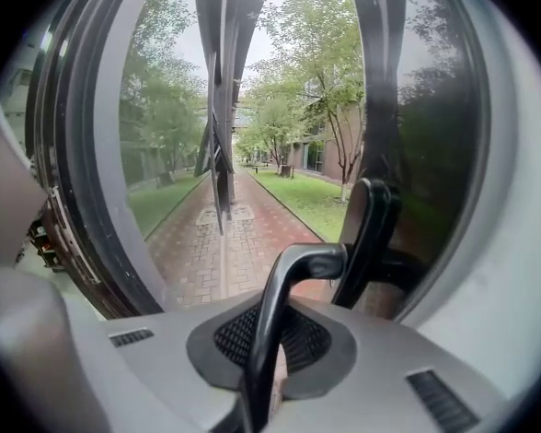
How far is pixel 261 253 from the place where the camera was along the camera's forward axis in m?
1.857

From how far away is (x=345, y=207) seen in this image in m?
3.428

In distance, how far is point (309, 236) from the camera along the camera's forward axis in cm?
225.1

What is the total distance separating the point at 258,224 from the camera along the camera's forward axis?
2.587m

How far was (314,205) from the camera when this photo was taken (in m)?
3.482

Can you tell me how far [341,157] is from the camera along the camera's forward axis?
11.462 feet

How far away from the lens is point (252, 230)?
2381mm

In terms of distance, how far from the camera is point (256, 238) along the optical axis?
7.161ft
